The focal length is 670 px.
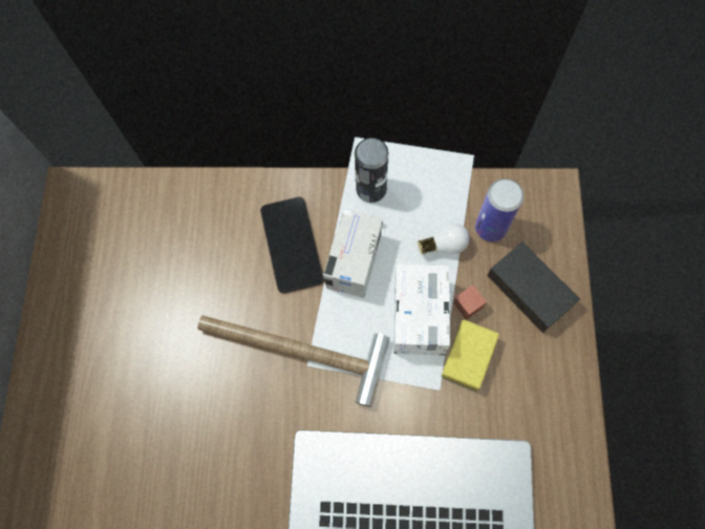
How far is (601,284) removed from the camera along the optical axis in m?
2.039

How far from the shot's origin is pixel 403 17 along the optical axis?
1.186 meters

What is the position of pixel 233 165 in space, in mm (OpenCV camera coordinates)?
(-306, -255, 1727)

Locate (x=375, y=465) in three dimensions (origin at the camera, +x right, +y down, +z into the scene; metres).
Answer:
(0.033, 0.296, 0.992)

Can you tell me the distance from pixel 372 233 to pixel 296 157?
699 millimetres

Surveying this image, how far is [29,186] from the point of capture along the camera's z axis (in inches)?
43.95

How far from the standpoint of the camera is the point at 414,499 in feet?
3.201

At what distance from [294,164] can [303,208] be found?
60.9 cm

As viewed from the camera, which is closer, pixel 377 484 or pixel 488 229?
pixel 377 484

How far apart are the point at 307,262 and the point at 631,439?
126.1 centimetres

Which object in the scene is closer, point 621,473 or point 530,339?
point 530,339

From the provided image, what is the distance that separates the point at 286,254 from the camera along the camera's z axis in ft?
3.633

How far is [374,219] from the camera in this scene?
1051 mm

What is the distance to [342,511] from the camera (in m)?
0.971

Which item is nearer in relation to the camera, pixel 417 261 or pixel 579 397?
pixel 579 397

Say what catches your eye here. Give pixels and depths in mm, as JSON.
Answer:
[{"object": "cube", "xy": [469, 302], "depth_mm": 1047}, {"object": "can", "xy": [498, 210], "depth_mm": 995}, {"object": "box", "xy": [353, 253], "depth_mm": 1034}]

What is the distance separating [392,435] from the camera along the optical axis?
100.6 cm

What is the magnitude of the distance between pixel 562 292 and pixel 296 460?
0.480 metres
